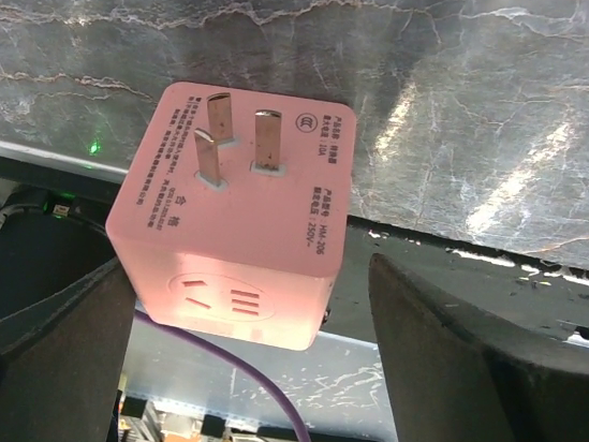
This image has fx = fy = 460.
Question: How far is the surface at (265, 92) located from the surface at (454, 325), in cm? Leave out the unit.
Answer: 8.7

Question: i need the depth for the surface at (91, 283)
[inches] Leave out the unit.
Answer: 4.5

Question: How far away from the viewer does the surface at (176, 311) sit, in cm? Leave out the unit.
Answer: 14.4

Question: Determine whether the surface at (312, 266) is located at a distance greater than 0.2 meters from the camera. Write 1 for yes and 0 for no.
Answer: 0

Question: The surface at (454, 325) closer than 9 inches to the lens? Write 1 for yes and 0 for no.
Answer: 1

